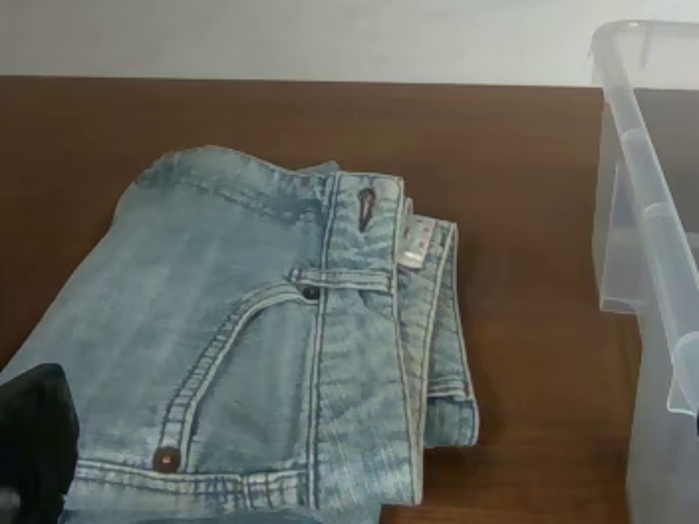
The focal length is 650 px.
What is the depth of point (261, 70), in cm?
64.2
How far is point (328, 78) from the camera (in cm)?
64.1
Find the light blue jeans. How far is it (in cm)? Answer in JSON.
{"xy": [257, 348], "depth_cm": 28.8}
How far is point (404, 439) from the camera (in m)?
0.240
